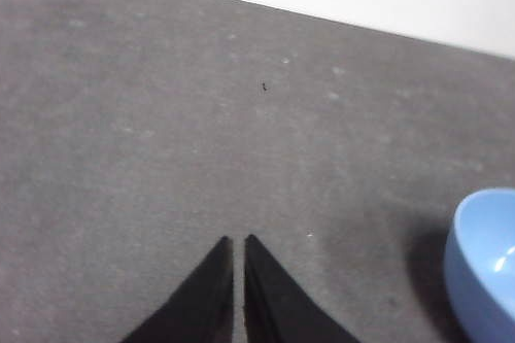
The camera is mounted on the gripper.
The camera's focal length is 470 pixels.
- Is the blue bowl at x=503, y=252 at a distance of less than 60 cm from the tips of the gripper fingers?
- yes
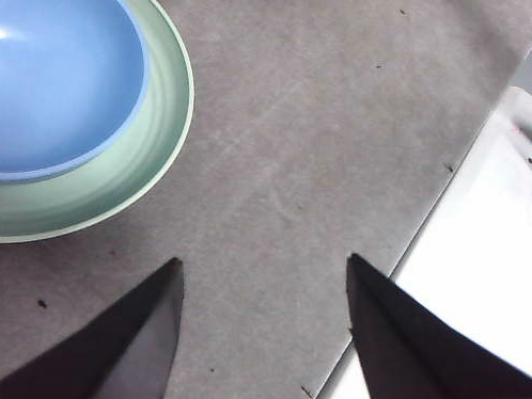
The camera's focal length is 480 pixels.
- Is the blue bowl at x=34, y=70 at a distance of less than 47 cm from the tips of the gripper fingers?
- yes
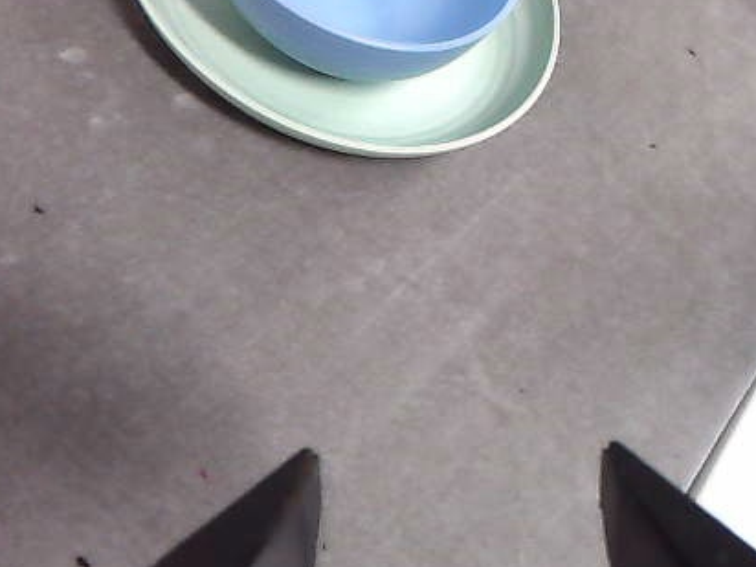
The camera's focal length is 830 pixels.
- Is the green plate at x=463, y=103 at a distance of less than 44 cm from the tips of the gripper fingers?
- yes
